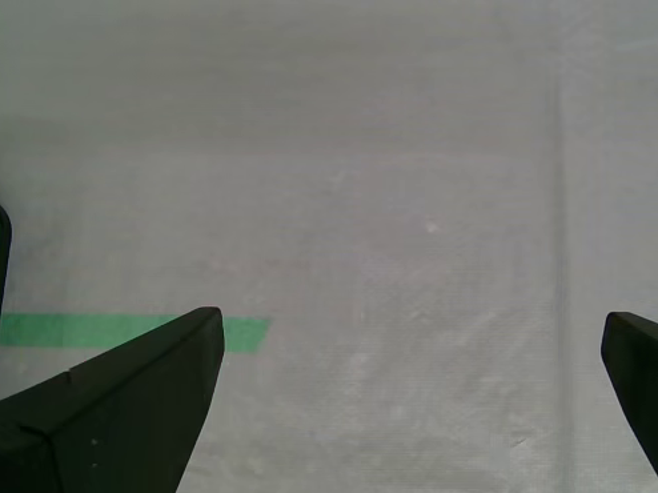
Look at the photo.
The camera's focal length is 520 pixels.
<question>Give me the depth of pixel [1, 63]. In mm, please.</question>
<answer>It's 326 mm away.</answer>
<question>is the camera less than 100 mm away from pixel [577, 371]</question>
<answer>no</answer>
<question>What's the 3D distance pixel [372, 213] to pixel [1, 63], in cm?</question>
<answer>Best guess: 24.6 cm.</answer>
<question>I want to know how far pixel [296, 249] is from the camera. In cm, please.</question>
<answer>29.1 cm from the camera.</answer>
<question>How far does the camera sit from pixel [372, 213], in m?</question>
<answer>Approximately 0.287 m.</answer>
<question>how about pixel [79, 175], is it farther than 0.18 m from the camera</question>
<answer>yes</answer>
